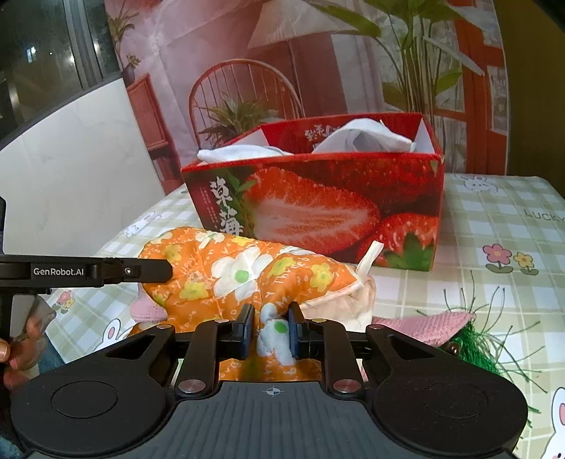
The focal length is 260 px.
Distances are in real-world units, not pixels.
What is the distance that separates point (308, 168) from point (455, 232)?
8.43 inches

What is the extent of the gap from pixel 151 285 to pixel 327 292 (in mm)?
129

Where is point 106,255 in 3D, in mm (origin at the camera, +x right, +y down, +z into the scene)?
(-343, 19, 474)

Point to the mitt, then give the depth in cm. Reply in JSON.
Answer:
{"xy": [240, 272], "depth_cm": 17.8}

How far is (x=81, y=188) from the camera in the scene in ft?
3.121

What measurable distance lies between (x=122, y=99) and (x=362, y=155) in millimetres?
1203

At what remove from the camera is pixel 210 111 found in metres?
0.727

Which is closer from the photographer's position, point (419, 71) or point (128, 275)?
point (128, 275)

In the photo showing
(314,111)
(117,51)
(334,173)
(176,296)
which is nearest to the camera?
(176,296)

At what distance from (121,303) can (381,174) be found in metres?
0.367

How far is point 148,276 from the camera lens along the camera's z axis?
187 mm

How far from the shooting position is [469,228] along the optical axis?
0.277 m

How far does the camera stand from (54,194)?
2.849 ft

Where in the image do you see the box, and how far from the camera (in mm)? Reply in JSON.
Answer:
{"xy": [318, 212], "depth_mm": 268}

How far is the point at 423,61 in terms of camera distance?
1.212ft

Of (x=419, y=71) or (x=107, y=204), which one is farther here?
(x=107, y=204)

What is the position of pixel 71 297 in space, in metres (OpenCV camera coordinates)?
(-0.368, 0.094, 0.378)

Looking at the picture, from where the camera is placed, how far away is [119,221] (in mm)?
1121

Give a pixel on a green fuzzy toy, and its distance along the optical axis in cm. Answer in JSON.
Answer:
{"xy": [470, 346], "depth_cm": 13.8}

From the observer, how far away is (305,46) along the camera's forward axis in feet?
1.563
